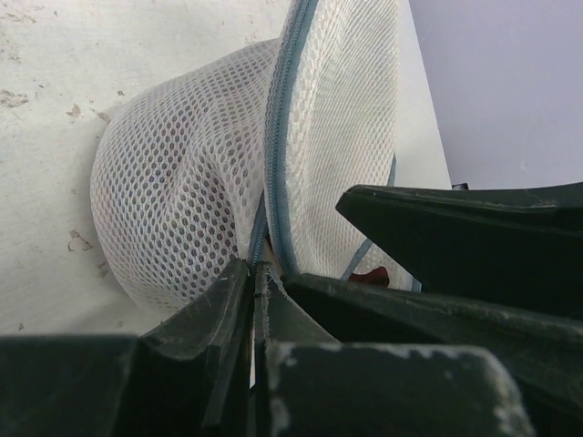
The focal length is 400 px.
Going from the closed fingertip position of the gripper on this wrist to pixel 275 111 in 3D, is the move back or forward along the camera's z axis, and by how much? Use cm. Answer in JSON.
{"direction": "back", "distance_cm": 2.6}

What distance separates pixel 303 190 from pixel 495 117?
0.655 m

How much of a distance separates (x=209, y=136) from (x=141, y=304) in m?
0.101

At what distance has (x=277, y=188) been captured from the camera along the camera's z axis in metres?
0.131

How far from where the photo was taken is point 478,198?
146 mm

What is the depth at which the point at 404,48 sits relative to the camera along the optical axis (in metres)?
0.614

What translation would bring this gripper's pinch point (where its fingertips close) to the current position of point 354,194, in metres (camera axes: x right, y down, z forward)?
(0.040, -0.028, 0.013)

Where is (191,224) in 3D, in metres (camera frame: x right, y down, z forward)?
(-0.042, 0.002, 0.162)

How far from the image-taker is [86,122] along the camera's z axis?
0.216 meters

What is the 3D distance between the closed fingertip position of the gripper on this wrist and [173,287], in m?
0.048

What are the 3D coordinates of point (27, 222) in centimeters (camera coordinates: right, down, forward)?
(-13.2, 0.2, 18.8)

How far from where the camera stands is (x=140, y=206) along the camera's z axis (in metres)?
0.176

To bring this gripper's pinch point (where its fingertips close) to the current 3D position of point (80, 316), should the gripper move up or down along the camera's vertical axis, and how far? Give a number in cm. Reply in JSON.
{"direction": "down", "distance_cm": 3.4}

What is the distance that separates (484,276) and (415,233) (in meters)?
0.031

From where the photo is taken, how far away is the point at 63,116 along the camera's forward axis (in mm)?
207

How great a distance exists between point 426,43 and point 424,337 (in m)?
0.719

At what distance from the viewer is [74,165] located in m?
0.209

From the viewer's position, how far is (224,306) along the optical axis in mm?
95

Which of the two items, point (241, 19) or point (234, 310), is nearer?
point (234, 310)

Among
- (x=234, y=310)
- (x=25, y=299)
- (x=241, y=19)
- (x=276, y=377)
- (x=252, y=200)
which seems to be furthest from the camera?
(x=241, y=19)

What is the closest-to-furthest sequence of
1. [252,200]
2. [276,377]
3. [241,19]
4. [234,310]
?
1. [276,377]
2. [234,310]
3. [252,200]
4. [241,19]

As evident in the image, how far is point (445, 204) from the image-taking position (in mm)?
148

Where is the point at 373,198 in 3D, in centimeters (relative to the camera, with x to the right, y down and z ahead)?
(3.2, -0.8, 15.8)

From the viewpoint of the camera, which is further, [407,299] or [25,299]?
[25,299]

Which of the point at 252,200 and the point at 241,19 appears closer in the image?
the point at 252,200

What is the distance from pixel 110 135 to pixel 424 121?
21.60 inches
